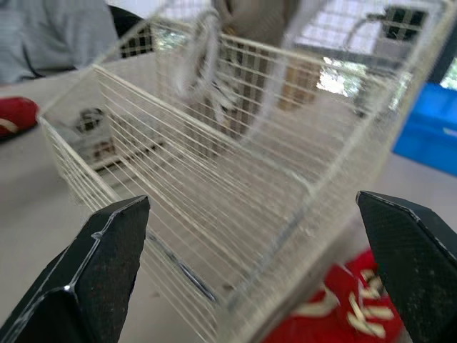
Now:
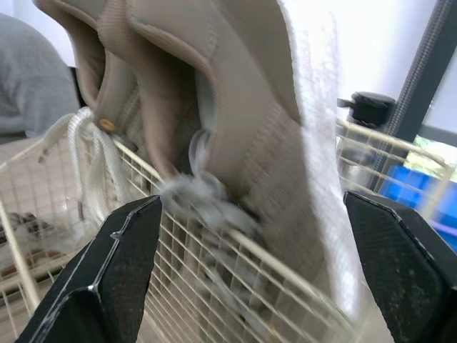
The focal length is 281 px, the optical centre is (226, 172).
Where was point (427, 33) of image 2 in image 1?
out of view
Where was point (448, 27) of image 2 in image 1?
out of view
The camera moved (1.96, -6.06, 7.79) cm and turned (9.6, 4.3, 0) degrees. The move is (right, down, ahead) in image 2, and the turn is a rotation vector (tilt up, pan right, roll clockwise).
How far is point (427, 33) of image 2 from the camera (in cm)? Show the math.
Same point in image 1: out of view, so can't triangulate
Depth ≈ 62.8 cm
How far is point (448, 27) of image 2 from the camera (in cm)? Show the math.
Same point in image 1: out of view, so can't triangulate
Depth ≈ 59.5 cm
